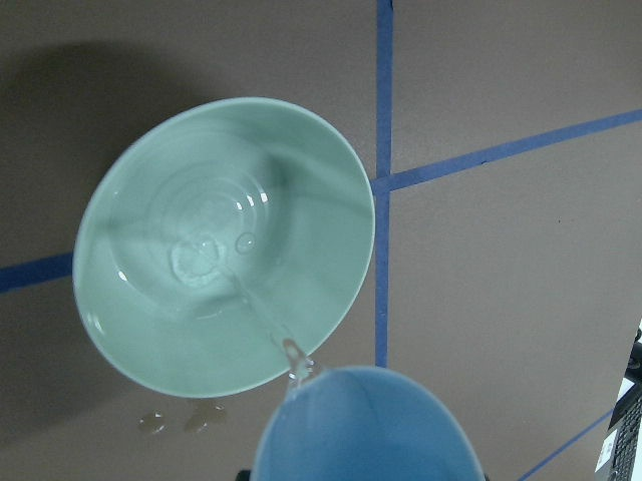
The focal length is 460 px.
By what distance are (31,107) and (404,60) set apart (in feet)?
0.549

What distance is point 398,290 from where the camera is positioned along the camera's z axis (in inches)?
11.53

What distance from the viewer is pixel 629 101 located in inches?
14.37

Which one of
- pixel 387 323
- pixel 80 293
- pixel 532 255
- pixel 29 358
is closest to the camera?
pixel 80 293

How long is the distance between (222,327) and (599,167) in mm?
332

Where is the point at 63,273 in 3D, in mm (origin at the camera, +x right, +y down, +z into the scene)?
(-101, 13, 181)

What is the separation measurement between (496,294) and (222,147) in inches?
10.07

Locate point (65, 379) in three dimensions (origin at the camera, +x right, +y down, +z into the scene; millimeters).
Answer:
(-109, 60, 196)

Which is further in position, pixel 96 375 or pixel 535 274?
pixel 535 274

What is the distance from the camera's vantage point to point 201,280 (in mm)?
208

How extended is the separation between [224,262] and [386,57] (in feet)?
0.417

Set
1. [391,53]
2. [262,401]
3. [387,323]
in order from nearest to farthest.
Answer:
[391,53] < [262,401] < [387,323]

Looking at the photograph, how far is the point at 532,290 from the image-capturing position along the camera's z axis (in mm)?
385

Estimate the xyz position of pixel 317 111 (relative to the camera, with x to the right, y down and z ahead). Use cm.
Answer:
(-0.2, -6.0, 21.8)

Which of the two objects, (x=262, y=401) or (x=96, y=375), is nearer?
(x=96, y=375)

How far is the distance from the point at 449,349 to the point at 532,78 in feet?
0.645

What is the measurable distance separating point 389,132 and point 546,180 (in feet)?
0.527

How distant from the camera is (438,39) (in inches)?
9.53

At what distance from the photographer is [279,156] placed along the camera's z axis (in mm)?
199

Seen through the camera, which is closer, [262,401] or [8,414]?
[8,414]

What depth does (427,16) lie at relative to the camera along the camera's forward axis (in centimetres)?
23.3

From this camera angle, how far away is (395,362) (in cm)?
31.9

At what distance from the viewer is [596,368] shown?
0.528 m
